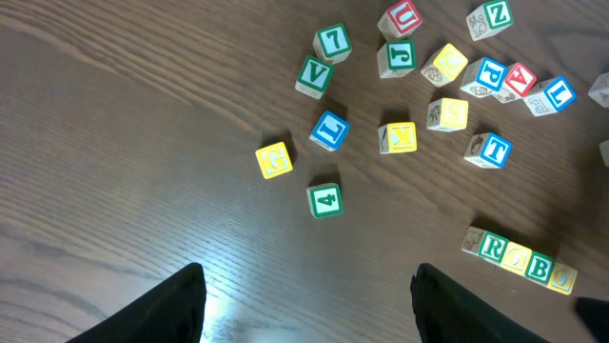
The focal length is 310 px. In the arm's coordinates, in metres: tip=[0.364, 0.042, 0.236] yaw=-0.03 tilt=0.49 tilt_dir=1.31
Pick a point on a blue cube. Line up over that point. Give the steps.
Blue cube: at (330, 130)
Where the gripper would land: (278, 206)
Error right in the image ~ 0.051 m
Error up in the image ~ 0.081 m
Image right, in the arm's axes = (cos(yaw), sin(yaw)) = (cos(-0.03), sin(-0.03)) = (1.000, -0.030)
Image up, in the arm's axes = (-sin(yaw), cos(yaw)) = (0.030, 1.000)
Move = error right * image right + error up * image up = 0.051 * (1.000, -0.030) + 0.081 * (0.030, 1.000) = (0.053, 0.079) m
New position = tip + move = (0.364, 0.042) + (0.053, 0.079) = (0.417, 0.121) m
Distance to move = sqrt(0.053**2 + 0.079**2) = 0.095 m
Lined up to begin with (within 0.02 m)? 0.095 >= 0.02, so no
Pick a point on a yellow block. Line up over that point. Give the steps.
Yellow block: at (273, 161)
Where the gripper would land: (278, 206)
Error right in the image ~ -0.006 m
Error up in the image ~ 0.048 m
Image right, in the arm's axes = (cos(yaw), sin(yaw)) = (cos(-0.03), sin(-0.03)) = (1.000, -0.030)
Image up, in the arm's axes = (-sin(yaw), cos(yaw)) = (0.030, 1.000)
Move = error right * image right + error up * image up = -0.006 * (1.000, -0.030) + 0.048 * (0.030, 1.000) = (-0.005, 0.048) m
New position = tip + move = (0.364, 0.042) + (-0.005, 0.048) = (0.359, 0.090) m
Distance to move = sqrt((-0.005)**2 + 0.048**2) = 0.048 m
Lined up to begin with (within 0.02 m)? 0.048 >= 0.02, so no
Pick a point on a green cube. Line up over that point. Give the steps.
Green cube: at (324, 198)
Where the gripper would land: (278, 206)
Error right in the image ~ 0.046 m
Error up in the image ~ 0.011 m
Image right, in the arm's axes = (cos(yaw), sin(yaw)) = (cos(-0.03), sin(-0.03)) = (1.000, -0.030)
Image up, in the arm's axes = (-sin(yaw), cos(yaw)) = (0.030, 1.000)
Move = error right * image right + error up * image up = 0.046 * (1.000, -0.030) + 0.011 * (0.030, 1.000) = (0.046, 0.010) m
New position = tip + move = (0.364, 0.042) + (0.046, 0.010) = (0.410, 0.052) m
Distance to move = sqrt(0.046**2 + 0.010**2) = 0.047 m
Lined up to begin with (within 0.02 m)? 0.047 >= 0.02, so no
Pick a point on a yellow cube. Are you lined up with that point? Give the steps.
Yellow cube: at (561, 284)
Where the gripper would land: (278, 206)
Error right in the image ~ 0.316 m
Error up in the image ~ -0.083 m
Image right, in the arm's axes = (cos(yaw), sin(yaw)) = (cos(-0.03), sin(-0.03)) = (1.000, -0.030)
Image up, in the arm's axes = (-sin(yaw), cos(yaw)) = (0.030, 1.000)
Move = error right * image right + error up * image up = 0.316 * (1.000, -0.030) + (-0.083) * (0.030, 1.000) = (0.314, -0.092) m
New position = tip + move = (0.364, 0.042) + (0.314, -0.092) = (0.678, -0.050) m
Distance to move = sqrt(0.314**2 + (-0.092)**2) = 0.327 m
Lined up (within 0.02 m)? 0.327 >= 0.02, so no
